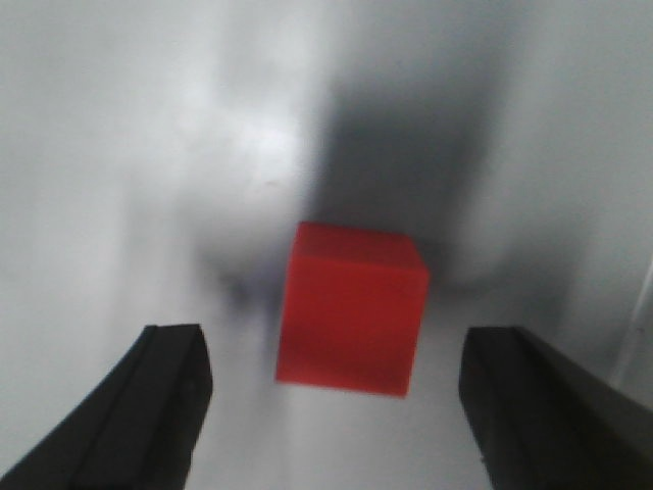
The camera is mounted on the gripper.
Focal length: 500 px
<question>Q: distance between the point at (243, 63) and the point at (494, 397), in mm? Number only.</question>
<answer>108</answer>
<question>I'd like to know which is nearer the camera: the point at (344, 344) or the point at (494, 397).</question>
<answer>point at (494, 397)</answer>
<question>Distance of the point at (84, 235) from the lens, in mm? Number only.</question>
<answer>160</answer>
<question>How much distance lies between the point at (574, 187) and the point at (84, 235), point to point, in mm? Number only.</question>
<answer>151</answer>
<question>What distance separates the point at (105, 183) from the camera, in mm? Number only.</question>
<answer>155</answer>
<question>Give me the depth of the point at (35, 29). In mm, please. Number only.</question>
<answer>143</answer>
